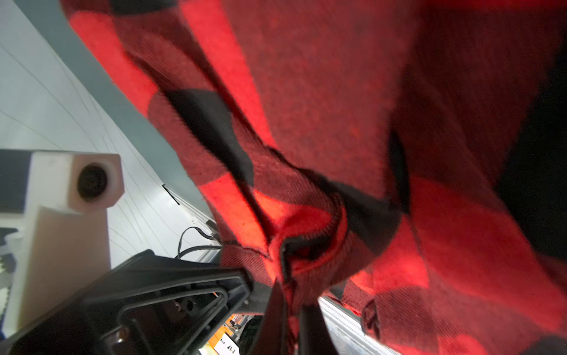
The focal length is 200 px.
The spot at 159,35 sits 6.7 centimeters from the camera.
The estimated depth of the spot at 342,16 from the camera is 4.5 centimeters.
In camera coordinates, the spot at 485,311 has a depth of 6.8 centimeters.
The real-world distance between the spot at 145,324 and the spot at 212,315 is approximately 3.8 centimeters.
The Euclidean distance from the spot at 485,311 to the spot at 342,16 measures 9.8 centimeters.
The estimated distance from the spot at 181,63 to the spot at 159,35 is 1.0 centimeters.
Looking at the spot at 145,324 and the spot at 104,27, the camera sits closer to the spot at 104,27.
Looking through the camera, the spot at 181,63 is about 6.9 centimeters away.
